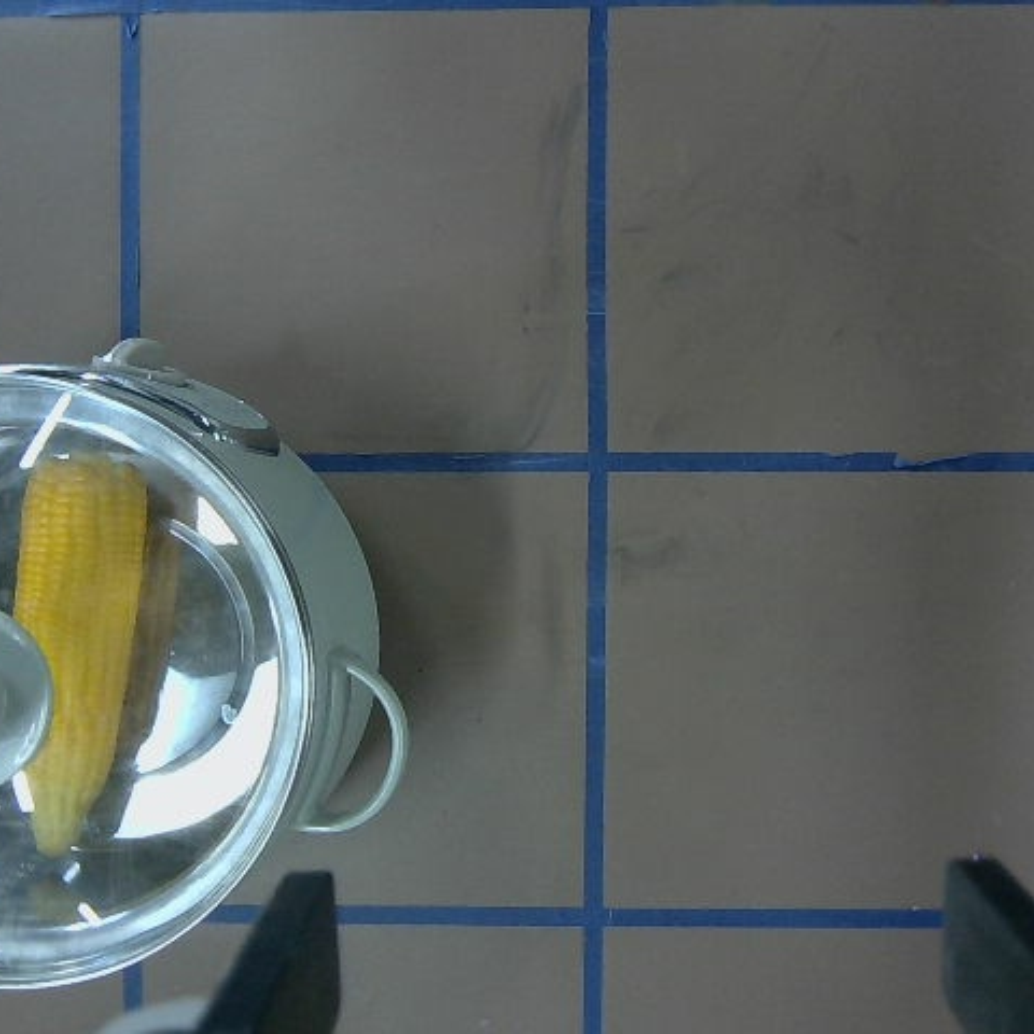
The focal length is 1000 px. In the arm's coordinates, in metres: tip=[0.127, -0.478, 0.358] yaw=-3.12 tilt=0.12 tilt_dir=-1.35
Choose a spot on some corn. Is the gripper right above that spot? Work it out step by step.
Corn: at (82, 543)
Where the gripper would land: (602, 645)
Gap right in the picture ≈ -0.217 m
Gap up in the picture ≈ 0.059 m
Picture right, in the arm's axes = (cos(yaw), sin(yaw)) = (cos(-3.12), sin(-3.12)) = (-1.000, -0.022)
Picture up, in the arm's axes = (-sin(yaw), cos(yaw)) = (0.022, -1.000)
Move = gap right · picture right + gap up · picture up = -0.217 · (-1.000, -0.022) + 0.059 · (0.022, -1.000) = (0.218, -0.054) m
New position = tip + move = (0.127, -0.478) + (0.218, -0.054) = (0.345, -0.532) m
Length of the move = √(0.218² + (-0.054)²) = 0.225 m
Lined up (within 0.02 m)? 0.225 ≥ 0.02, so no
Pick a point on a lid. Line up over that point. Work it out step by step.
Lid: at (87, 640)
Where the gripper would land: (602, 645)
Gap right in the picture ≈ -0.214 m
Gap up in the picture ≈ 0.019 m
Picture right, in the arm's axes = (cos(yaw), sin(yaw)) = (cos(-3.12), sin(-3.12)) = (-1.000, -0.022)
Picture up, in the arm's axes = (-sin(yaw), cos(yaw)) = (0.022, -1.000)
Move = gap right · picture right + gap up · picture up = -0.214 · (-1.000, -0.022) + 0.019 · (0.022, -1.000) = (0.214, -0.014) m
New position = tip + move = (0.127, -0.478) + (0.214, -0.014) = (0.341, -0.492) m
Length of the move = √(0.214² + (-0.014)²) = 0.214 m
Lined up before the move (within 0.02 m)? 0.214 ≥ 0.02, so no
